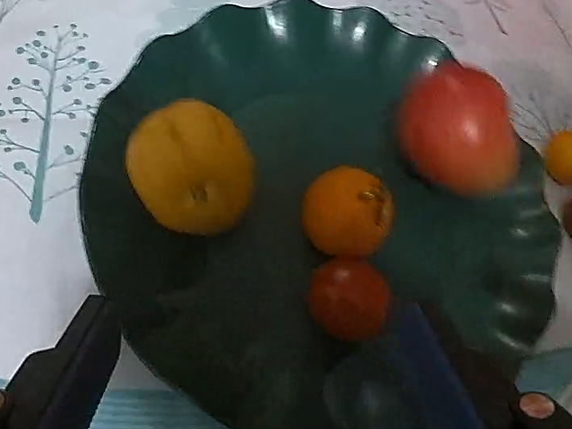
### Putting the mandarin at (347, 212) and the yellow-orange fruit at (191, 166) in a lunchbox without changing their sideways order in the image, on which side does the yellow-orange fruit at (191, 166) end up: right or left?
left

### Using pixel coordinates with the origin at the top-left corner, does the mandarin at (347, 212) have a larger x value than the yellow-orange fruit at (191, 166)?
yes

